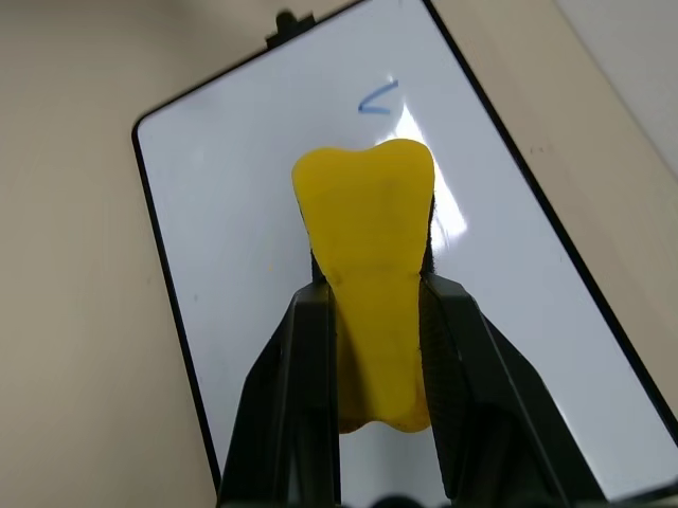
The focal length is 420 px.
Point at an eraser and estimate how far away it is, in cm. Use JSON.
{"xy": [371, 275], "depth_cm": 9.4}
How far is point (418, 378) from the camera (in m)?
0.089
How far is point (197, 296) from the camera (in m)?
0.237
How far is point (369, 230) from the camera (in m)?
0.096
